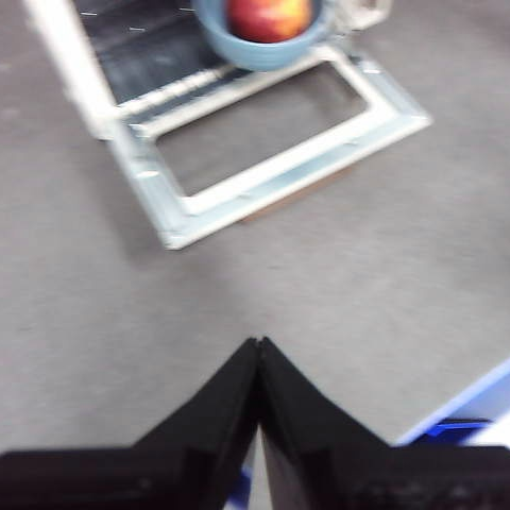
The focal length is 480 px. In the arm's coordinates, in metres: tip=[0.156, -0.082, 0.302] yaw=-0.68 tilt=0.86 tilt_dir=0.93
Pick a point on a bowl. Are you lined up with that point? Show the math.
Bowl: at (251, 55)
Where the gripper would land if lowered vertically: (278, 473)
Gap right in the picture: about -0.014 m
Gap up in the picture: about 0.356 m
Picture right, in the arm's axes = (cos(yaw), sin(yaw)) = (cos(-0.68), sin(-0.68)) = (0.778, -0.629)
Picture up, in the arm's axes = (-sin(yaw), cos(yaw)) = (0.629, 0.778)
Move = gap right * picture right + gap up * picture up = -0.014 * (0.778, -0.629) + 0.356 * (0.629, 0.778) = (0.213, 0.286) m
New position = tip + move = (0.156, -0.082) + (0.213, 0.286) = (0.369, 0.204) m
Distance to move = sqrt(0.213^2 + 0.286^2) = 0.357 m
Lined up (within 0.02 m)? 0.357 >= 0.02, so no
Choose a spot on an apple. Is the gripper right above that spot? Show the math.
Apple: at (255, 20)
Where the gripper would land if lowered vertically: (278, 473)
Gap right in the picture: about -0.010 m
Gap up in the picture: about 0.400 m
Picture right, in the arm's axes = (cos(yaw), sin(yaw)) = (cos(-0.68), sin(-0.68)) = (0.778, -0.629)
Picture up, in the arm's axes = (-sin(yaw), cos(yaw)) = (0.629, 0.778)
Move = gap right * picture right + gap up * picture up = -0.010 * (0.778, -0.629) + 0.400 * (0.629, 0.778) = (0.244, 0.317) m
New position = tip + move = (0.156, -0.082) + (0.244, 0.317) = (0.400, 0.235) m
Distance to move = sqrt(0.244^2 + 0.317^2) = 0.400 m
Lined up (within 0.02 m)? 0.400 >= 0.02, so no
